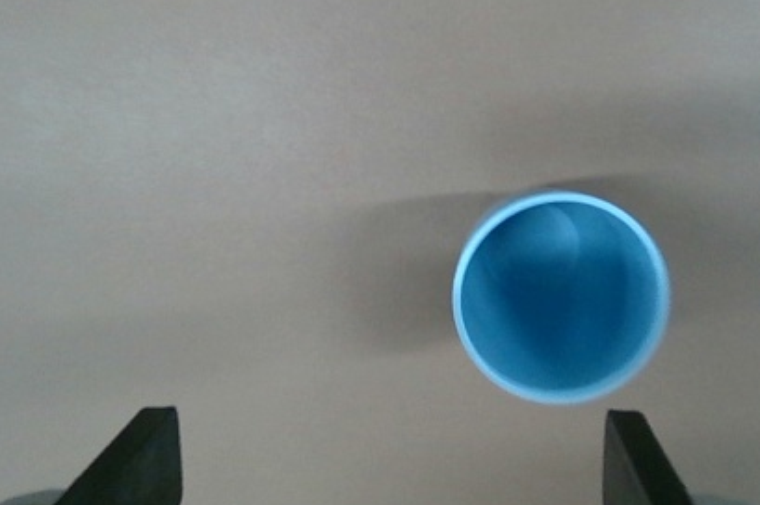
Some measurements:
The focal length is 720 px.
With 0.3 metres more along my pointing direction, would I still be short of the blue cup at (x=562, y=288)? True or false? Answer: false
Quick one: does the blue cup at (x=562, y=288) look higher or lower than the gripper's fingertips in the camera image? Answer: higher
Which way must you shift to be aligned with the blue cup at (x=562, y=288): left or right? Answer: right
